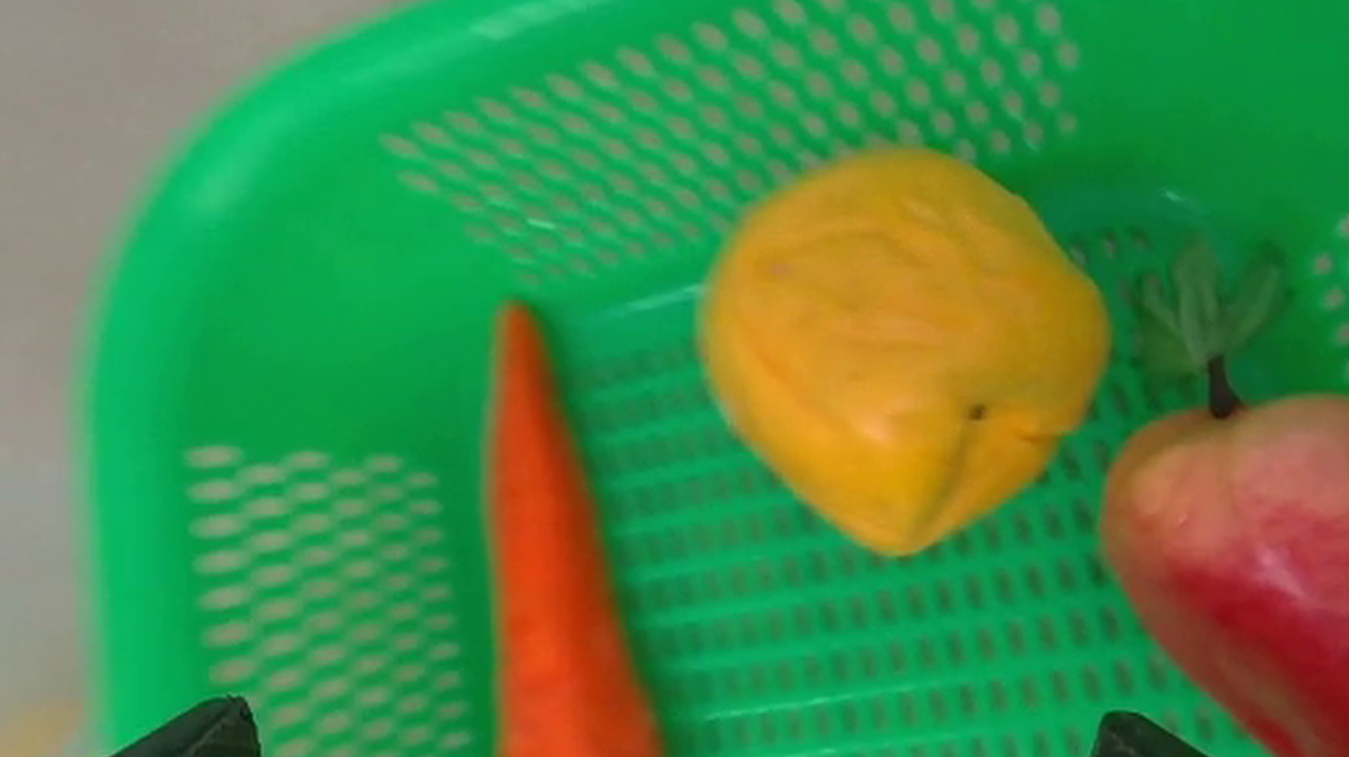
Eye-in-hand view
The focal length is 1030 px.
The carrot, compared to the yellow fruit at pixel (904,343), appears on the left side in the image.
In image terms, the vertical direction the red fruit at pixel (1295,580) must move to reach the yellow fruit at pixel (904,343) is up.
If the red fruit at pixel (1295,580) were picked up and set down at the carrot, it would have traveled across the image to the left.
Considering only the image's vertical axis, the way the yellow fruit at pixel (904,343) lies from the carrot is up.
